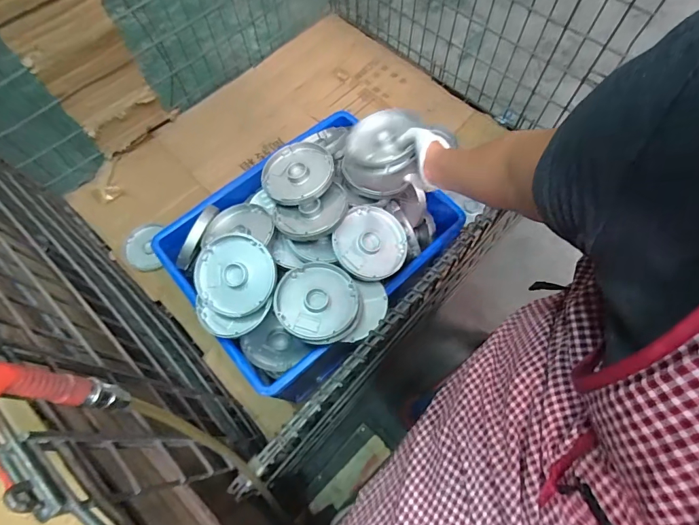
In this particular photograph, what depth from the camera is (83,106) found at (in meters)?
1.04

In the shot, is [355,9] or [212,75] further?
[355,9]

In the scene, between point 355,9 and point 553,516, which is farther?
point 355,9

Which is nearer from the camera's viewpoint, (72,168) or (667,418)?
(667,418)

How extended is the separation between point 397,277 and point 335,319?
0.15 meters

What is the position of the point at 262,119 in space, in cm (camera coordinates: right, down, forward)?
(-27.2, -45.2, 126.7)

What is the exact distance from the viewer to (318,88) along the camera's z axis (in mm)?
1303

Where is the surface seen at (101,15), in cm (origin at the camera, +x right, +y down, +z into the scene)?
(-57.6, -57.7, 95.4)

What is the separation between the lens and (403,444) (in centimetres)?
45.7

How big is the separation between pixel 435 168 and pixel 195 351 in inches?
29.09

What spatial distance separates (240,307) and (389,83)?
1006 mm

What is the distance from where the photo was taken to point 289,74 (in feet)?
4.27

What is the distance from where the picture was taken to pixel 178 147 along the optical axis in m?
1.24

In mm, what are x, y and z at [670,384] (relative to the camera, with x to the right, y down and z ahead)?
(147, 56, 174)

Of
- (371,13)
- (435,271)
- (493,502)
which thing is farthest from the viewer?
(371,13)

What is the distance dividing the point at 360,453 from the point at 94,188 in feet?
3.34

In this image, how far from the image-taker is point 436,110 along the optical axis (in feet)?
4.33

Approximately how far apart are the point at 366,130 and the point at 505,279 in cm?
68.2

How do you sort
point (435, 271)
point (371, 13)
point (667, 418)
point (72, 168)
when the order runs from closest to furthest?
point (667, 418) < point (435, 271) < point (72, 168) < point (371, 13)

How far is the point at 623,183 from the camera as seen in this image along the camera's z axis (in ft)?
0.59

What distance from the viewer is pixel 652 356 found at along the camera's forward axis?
0.18 meters

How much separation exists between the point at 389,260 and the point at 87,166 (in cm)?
106.8

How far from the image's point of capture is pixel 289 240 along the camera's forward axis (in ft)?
2.39
